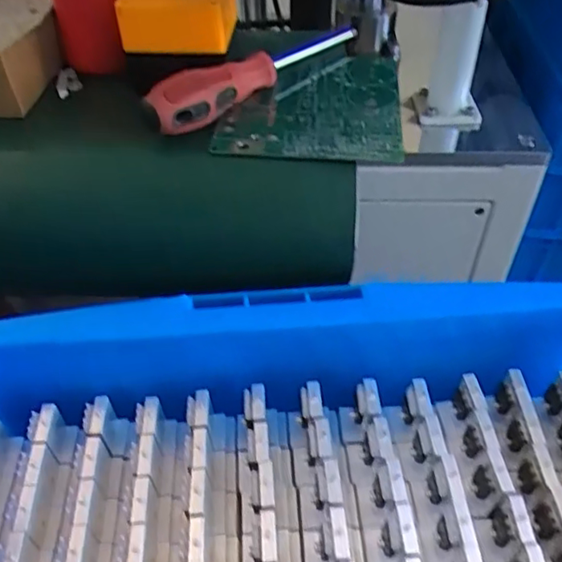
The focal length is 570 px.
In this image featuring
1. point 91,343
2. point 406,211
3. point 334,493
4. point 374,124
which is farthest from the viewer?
point 406,211

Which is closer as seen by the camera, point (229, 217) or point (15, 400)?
point (15, 400)

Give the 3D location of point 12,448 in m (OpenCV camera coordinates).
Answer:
(-0.172, 0.107, 0.366)

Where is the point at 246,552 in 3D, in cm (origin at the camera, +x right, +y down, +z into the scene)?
(-1.9, 14.9, 31.5)

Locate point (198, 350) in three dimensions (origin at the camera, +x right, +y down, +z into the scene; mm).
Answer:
(-50, 42, 350)

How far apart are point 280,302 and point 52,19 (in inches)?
11.04

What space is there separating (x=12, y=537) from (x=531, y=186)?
0.533 metres

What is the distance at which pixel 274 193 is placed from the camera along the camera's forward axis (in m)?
0.399

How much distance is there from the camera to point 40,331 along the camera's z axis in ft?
1.126

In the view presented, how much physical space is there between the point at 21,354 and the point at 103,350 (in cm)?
5.1

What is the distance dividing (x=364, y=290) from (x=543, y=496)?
151mm

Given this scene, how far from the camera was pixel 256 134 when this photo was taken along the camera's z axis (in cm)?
37.6

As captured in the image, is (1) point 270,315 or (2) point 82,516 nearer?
(2) point 82,516

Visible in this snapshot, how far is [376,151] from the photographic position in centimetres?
36.3

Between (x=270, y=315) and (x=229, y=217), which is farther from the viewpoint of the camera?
(x=229, y=217)

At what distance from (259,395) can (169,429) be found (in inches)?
2.58

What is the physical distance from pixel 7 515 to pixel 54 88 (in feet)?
0.982

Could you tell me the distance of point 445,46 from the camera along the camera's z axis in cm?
56.9

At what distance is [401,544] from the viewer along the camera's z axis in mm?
291

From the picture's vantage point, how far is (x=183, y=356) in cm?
35.0

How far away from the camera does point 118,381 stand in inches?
14.08

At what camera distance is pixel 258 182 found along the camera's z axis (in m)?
0.393

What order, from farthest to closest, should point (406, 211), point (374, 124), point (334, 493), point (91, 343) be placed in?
point (406, 211) > point (374, 124) > point (91, 343) > point (334, 493)
